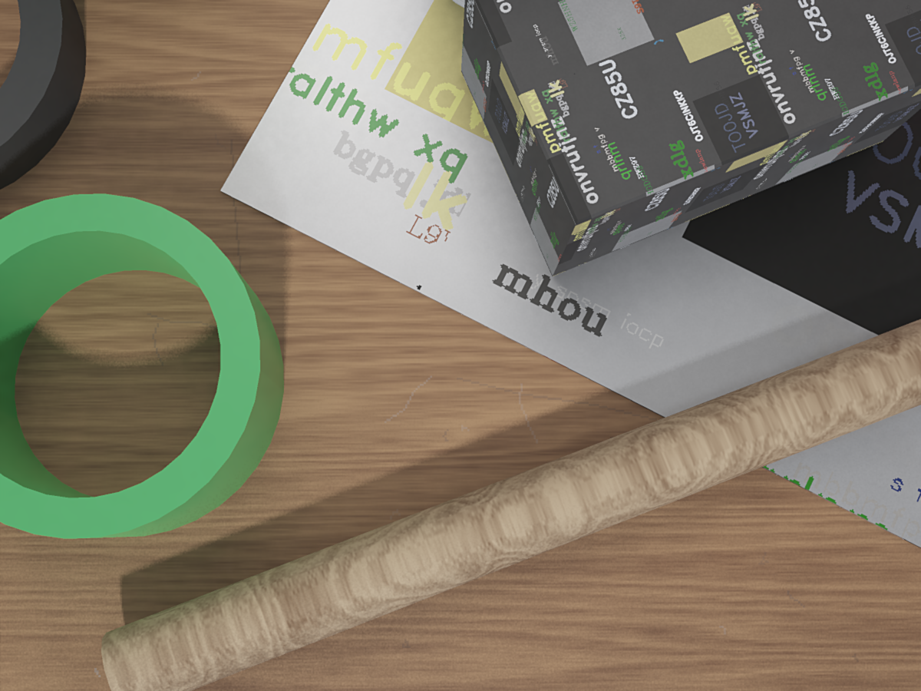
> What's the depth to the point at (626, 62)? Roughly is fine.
About 304 mm.
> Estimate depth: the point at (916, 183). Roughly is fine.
The depth is 366 mm.
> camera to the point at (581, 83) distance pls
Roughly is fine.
Depth: 302 mm.
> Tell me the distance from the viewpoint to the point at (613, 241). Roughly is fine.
Maybe 342 mm.
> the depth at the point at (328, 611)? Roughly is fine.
315 mm from the camera.
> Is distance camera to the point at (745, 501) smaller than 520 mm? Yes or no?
Yes.
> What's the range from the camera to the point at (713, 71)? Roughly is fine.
About 304 mm from the camera.
